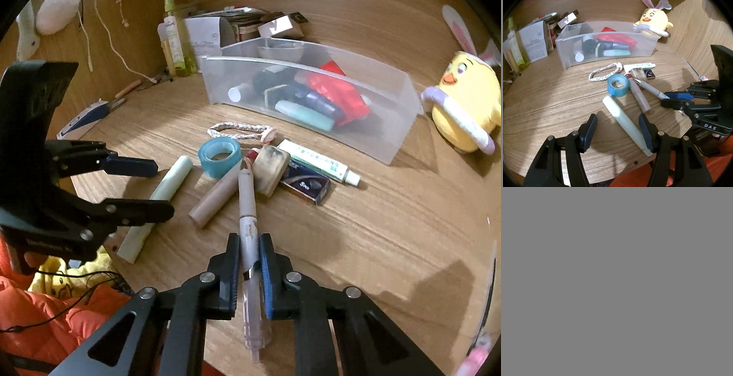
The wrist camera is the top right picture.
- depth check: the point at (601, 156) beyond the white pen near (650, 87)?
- no
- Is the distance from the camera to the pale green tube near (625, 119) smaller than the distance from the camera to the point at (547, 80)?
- yes
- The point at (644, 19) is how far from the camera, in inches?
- Looks like 11.6 in.
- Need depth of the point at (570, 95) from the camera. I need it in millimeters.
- The depth is 144 mm.
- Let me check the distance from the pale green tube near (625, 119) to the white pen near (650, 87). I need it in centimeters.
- Somewhere around 7.3 cm.
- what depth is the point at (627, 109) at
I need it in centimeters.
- About 14.2 cm from the camera.
